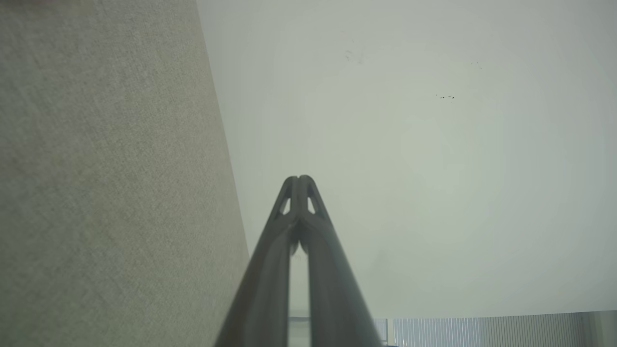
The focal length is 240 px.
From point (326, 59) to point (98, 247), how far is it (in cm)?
49.8

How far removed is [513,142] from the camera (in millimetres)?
585

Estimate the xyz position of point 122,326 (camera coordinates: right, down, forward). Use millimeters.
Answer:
(-142, 124, 173)

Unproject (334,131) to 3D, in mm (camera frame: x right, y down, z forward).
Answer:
(72, -89, 604)

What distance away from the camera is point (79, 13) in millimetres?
136

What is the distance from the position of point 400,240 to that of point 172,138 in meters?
0.724

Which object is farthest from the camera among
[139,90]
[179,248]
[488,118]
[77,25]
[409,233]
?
[409,233]

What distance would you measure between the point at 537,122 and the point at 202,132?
2.468ft

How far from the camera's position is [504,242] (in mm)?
732

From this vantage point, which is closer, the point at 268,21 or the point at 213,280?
the point at 213,280

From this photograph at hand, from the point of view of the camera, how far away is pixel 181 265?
251mm

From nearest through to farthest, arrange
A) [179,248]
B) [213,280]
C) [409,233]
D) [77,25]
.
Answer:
[77,25]
[179,248]
[213,280]
[409,233]

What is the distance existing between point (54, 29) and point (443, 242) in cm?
91.0

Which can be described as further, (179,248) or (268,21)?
(268,21)

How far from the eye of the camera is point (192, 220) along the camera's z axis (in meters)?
0.274

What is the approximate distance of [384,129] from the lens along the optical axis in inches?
23.41

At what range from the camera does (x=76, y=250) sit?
139 millimetres

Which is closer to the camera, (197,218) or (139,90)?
(139,90)

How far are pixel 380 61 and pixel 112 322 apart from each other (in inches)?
22.94

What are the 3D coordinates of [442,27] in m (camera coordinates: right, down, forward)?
(0.286, -0.291, 0.483)

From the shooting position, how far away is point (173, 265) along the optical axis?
237 millimetres

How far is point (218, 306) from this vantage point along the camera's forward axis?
1.138ft

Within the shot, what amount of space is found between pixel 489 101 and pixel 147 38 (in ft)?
2.205
